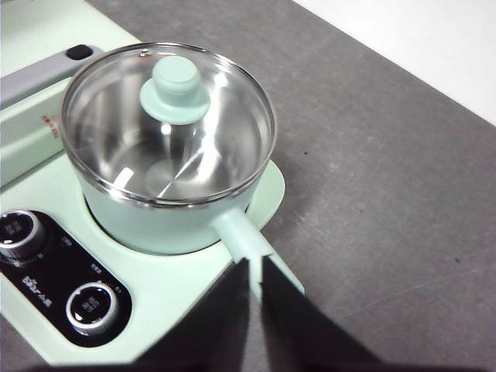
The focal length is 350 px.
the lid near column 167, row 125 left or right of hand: left
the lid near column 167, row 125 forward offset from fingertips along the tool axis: 15.0 cm
